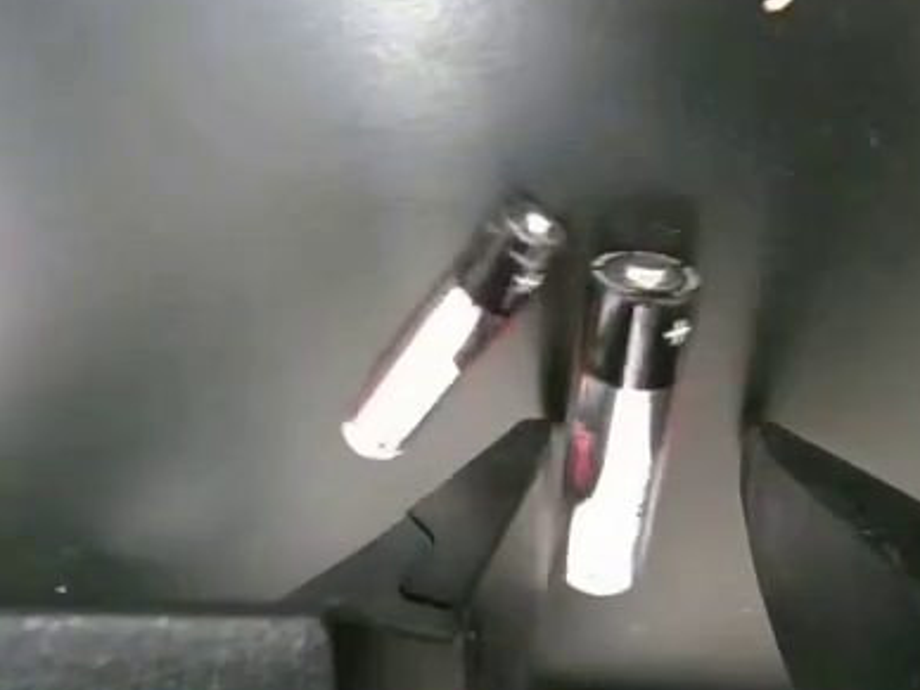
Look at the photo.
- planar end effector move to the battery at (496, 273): 2.0 cm left, 2.7 cm up
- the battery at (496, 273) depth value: 10.1 cm
